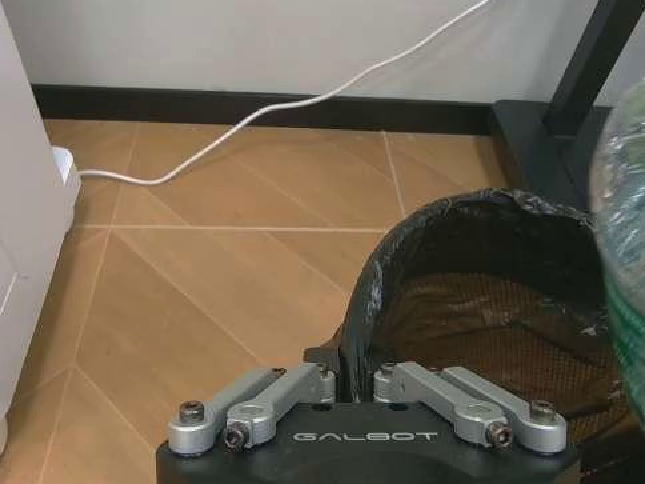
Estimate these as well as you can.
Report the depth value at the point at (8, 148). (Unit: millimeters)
464 millimeters
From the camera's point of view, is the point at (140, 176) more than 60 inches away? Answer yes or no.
no
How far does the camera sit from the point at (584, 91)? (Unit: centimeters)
72.0 centimeters
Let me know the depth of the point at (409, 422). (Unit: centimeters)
13.5 centimeters
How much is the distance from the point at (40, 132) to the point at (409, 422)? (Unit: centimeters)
53.4 centimeters
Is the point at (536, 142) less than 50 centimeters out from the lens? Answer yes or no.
no
